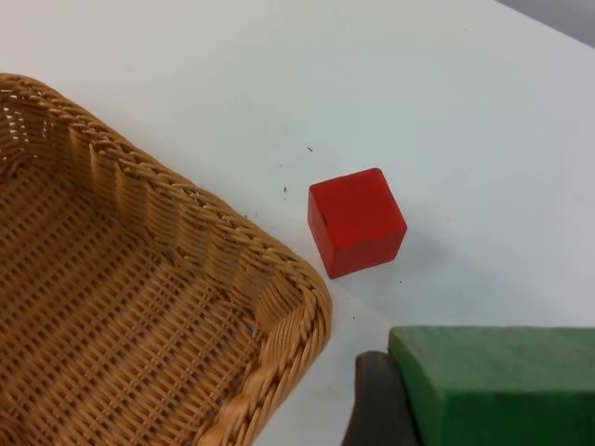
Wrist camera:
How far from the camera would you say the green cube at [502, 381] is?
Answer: About 8.1cm.
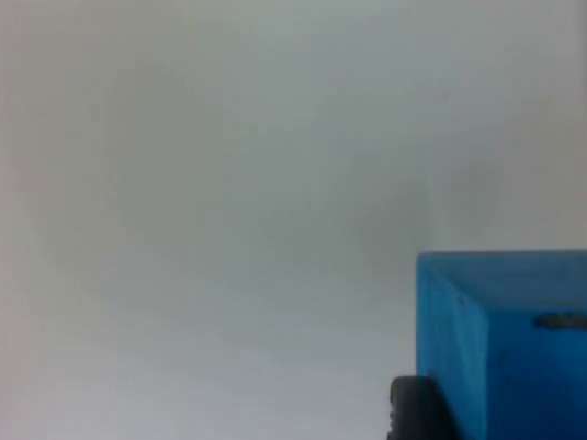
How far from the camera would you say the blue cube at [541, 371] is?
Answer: About 7.8cm.
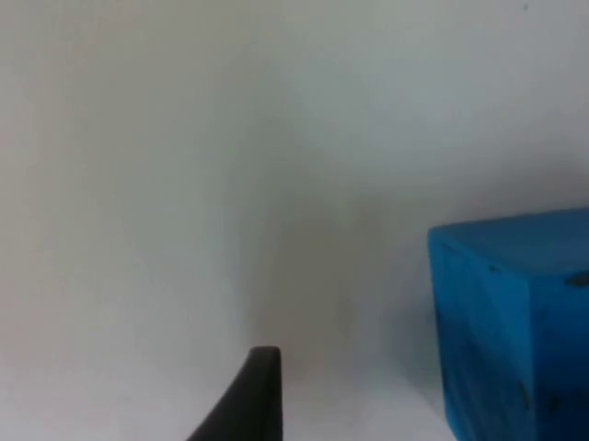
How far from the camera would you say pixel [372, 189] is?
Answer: About 13.5cm.
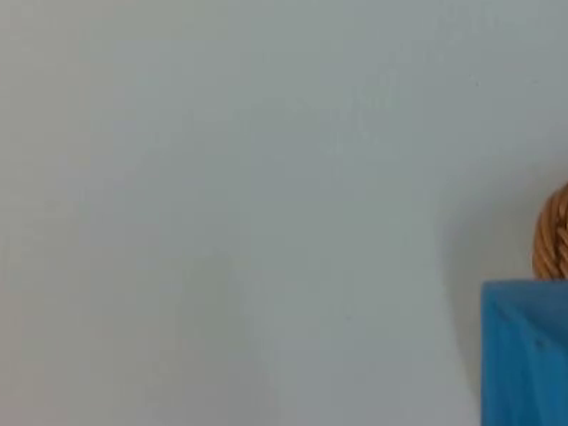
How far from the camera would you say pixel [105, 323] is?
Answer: About 37.2cm.
